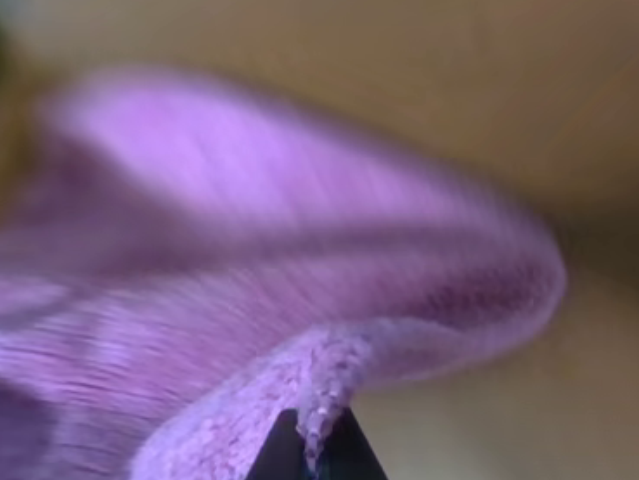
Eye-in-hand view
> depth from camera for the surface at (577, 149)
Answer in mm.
approx. 210 millimeters
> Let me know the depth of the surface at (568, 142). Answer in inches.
approx. 8.3 inches
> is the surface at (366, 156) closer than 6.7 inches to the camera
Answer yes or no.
no
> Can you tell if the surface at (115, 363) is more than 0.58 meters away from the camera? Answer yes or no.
no
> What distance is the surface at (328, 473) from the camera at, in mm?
approx. 72 millimeters
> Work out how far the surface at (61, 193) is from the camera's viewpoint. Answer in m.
approx. 0.356 meters
